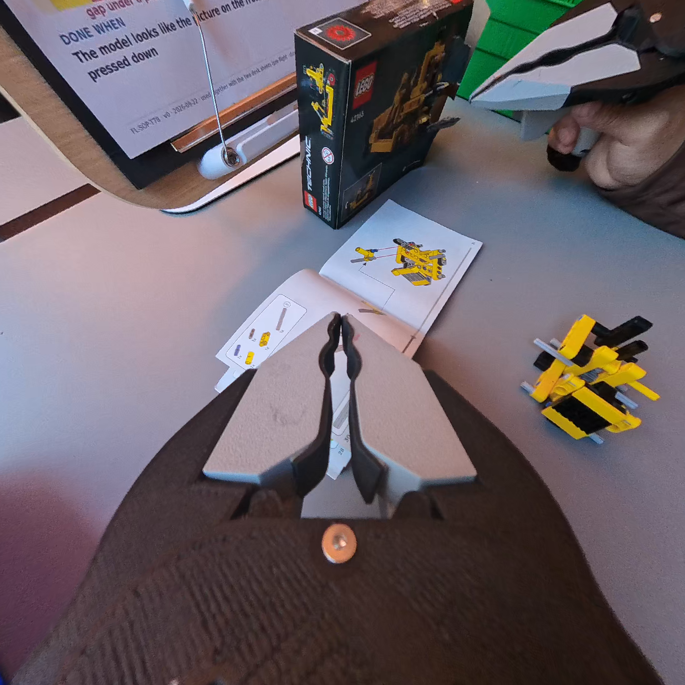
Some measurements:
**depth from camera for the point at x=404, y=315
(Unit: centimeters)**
22.5 cm

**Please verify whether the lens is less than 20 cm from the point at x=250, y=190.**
No

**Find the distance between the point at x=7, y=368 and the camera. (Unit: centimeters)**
19.5 cm

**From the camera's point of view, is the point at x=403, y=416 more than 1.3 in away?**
Yes

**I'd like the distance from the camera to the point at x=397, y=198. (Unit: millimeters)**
292 mm

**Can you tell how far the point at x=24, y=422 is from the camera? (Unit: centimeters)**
18.0 cm

